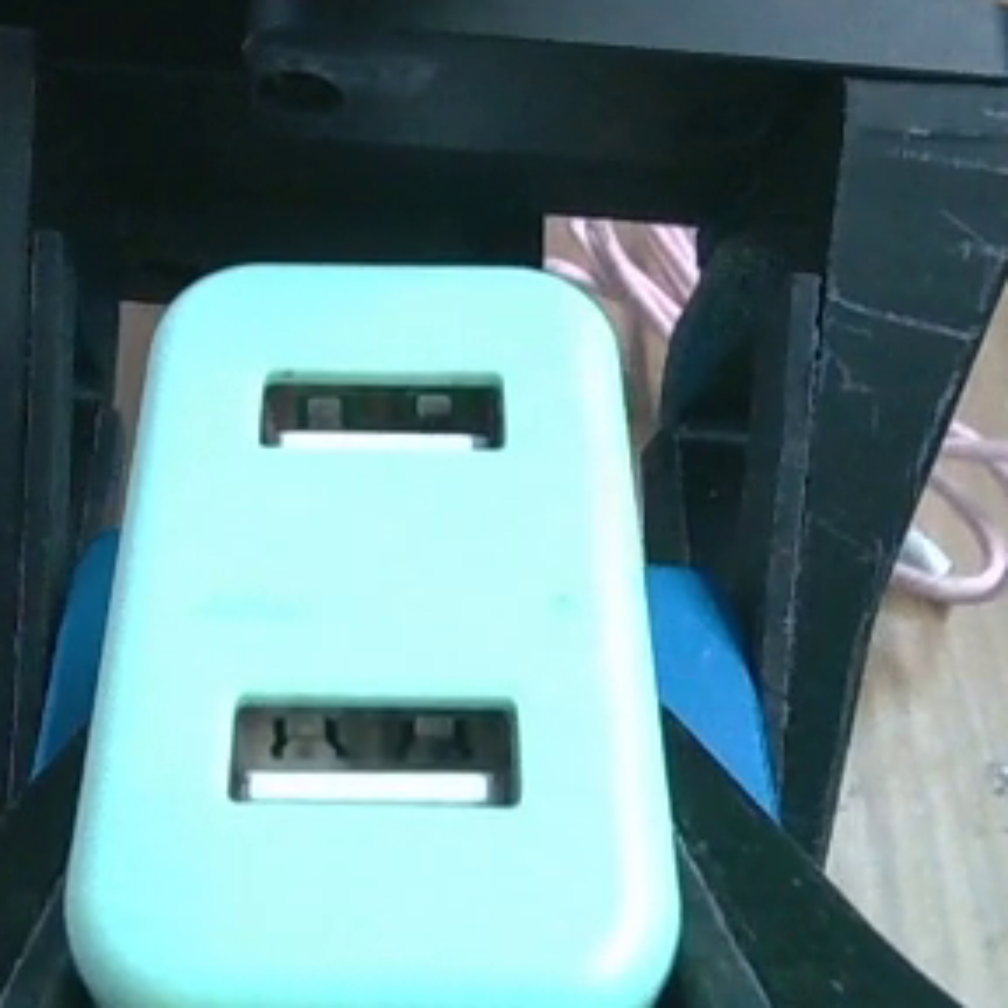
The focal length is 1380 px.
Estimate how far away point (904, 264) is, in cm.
11.7
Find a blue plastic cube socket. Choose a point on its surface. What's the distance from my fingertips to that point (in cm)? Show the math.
Where the fingertips would meet: at (383, 794), depth ≈ 9.5 cm
Blue plastic cube socket: at (295, 960), depth ≈ 5.4 cm
Ahead = object depth − fingertip depth = 5.4 − 9.5 = -4.1 cm
Right of the fingertips ≈ -0.4 cm
Down from the fingertips ≈ -0.8 cm
Straight-line distance = √(ahead² + right² + down²) = √((-4.1)² + (-0.4)² + (-0.8)²) = 4.2 cm
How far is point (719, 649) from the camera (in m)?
0.116
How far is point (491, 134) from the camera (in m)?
0.134
